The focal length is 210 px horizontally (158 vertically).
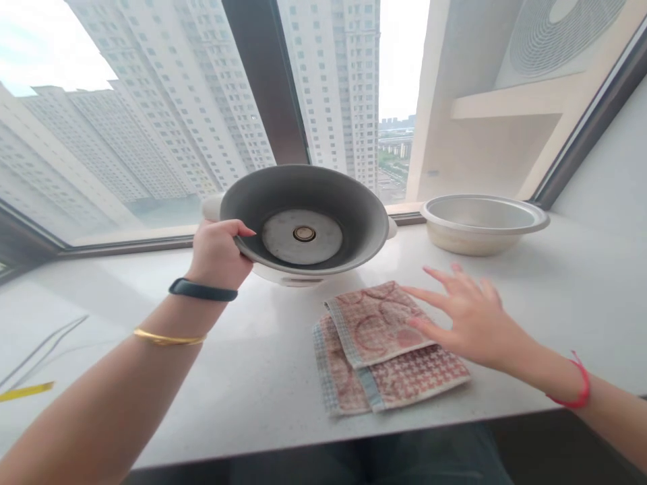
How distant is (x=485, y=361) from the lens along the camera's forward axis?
0.630 feet

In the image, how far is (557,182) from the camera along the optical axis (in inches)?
20.09

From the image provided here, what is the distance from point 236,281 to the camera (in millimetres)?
247

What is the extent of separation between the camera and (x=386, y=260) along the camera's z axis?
704mm

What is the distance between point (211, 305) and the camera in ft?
0.777

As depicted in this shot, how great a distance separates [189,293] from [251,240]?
0.156 meters

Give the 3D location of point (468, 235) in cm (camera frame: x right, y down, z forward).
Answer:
(28.5, -1.9, 38.4)

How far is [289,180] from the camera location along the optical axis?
324 millimetres

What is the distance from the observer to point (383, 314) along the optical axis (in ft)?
1.058

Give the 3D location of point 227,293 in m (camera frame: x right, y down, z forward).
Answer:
(-0.105, 0.075, 0.242)

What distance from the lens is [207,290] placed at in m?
0.228

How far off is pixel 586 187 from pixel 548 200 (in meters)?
0.098

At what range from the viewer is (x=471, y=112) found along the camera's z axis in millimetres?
913

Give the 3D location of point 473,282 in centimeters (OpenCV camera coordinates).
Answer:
(20.8, 7.4, 27.0)
